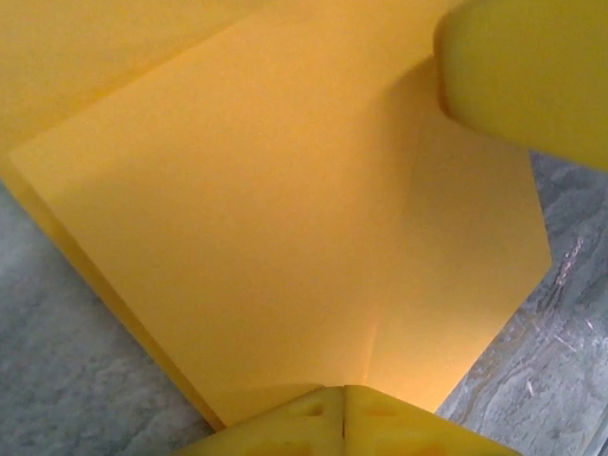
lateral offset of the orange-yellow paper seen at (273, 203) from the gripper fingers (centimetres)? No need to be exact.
1cm left
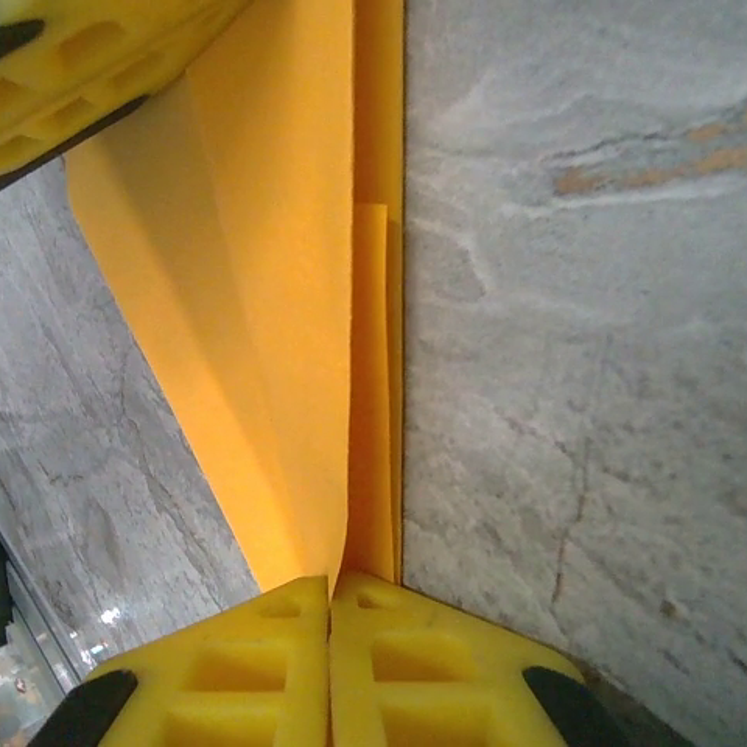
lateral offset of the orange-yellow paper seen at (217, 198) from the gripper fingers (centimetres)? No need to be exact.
2cm left
